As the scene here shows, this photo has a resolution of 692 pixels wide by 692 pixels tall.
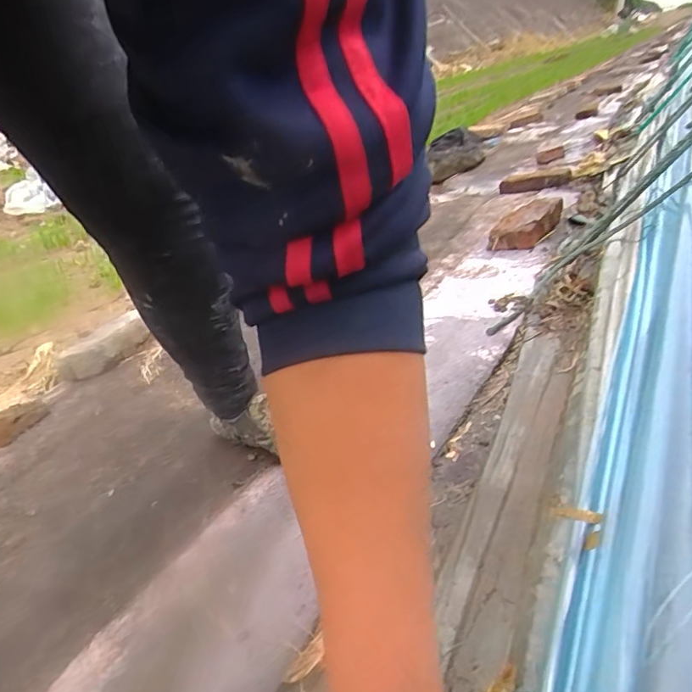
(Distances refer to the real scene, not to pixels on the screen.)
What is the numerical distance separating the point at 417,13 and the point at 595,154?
168.5cm

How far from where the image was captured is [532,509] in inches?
20.33

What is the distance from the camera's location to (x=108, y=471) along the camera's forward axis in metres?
0.702

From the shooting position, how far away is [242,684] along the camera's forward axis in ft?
1.368

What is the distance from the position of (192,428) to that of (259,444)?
168 mm

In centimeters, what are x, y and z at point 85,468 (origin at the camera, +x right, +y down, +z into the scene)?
(-38.2, 18.0, 71.0)

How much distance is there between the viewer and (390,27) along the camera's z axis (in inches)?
7.34

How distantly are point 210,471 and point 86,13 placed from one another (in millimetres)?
527

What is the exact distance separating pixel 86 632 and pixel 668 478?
1.739 feet

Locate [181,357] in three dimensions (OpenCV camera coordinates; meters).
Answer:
(-0.196, 0.014, 0.579)

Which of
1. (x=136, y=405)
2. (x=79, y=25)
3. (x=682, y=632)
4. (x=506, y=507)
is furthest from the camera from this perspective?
(x=136, y=405)

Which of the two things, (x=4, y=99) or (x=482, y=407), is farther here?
(x=482, y=407)

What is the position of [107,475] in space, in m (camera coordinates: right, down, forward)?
(-0.342, 0.186, 0.695)

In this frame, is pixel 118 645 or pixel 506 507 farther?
pixel 506 507

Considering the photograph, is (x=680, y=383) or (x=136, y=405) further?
(x=136, y=405)

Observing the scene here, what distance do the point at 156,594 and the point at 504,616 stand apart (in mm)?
338

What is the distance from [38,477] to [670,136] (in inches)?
54.16

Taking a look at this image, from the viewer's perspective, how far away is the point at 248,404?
64.8 cm

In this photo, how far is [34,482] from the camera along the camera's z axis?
69.5 cm

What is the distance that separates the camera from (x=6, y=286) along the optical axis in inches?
67.74

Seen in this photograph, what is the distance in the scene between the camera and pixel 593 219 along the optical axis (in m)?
1.100

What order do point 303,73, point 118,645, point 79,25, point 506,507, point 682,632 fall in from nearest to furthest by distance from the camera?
point 303,73 < point 682,632 < point 79,25 < point 118,645 < point 506,507

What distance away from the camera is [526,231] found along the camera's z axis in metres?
1.093
